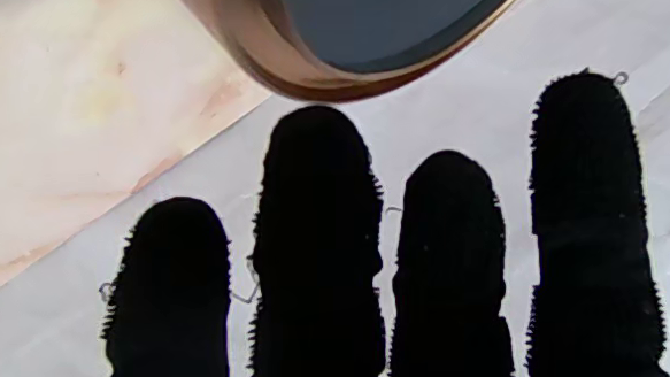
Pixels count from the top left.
the spot at (642, 72) depth: 40.9 cm
depth to the spot at (510, 31): 45.7 cm
nearer the camera, the spot at (62, 217) or the spot at (152, 5): the spot at (152, 5)
the spot at (510, 31)–the spot at (62, 217) distance: 32.3 cm
lens-to-spot at (426, 145) distance: 41.1 cm
lens-to-spot at (486, 62) distance: 44.5 cm
